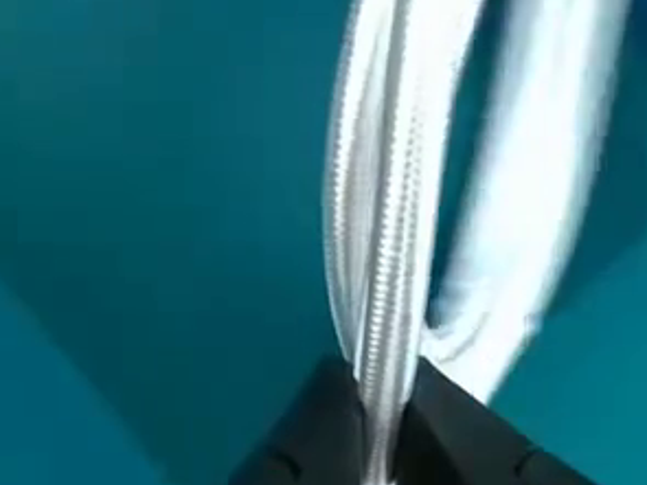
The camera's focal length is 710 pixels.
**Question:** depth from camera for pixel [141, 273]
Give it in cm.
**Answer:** 15.9 cm

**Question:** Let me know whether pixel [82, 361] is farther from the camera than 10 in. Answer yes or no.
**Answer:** no

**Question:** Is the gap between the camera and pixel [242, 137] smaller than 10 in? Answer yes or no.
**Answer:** yes

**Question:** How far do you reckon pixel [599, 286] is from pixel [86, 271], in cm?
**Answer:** 13.7 cm

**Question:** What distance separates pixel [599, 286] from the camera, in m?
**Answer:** 0.200 m

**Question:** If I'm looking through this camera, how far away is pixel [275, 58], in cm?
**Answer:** 16.4 cm

